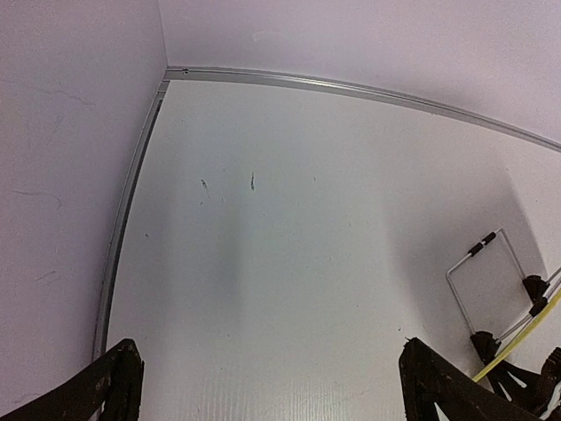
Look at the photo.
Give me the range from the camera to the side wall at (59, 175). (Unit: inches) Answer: 9 in
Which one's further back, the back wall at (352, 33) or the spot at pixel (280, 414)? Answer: the back wall at (352, 33)
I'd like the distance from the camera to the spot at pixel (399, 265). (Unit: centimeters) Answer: 37 cm
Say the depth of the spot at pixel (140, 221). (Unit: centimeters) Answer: 35 cm
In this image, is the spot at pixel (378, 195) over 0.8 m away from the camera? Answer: no
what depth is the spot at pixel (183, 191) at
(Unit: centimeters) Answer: 37 cm
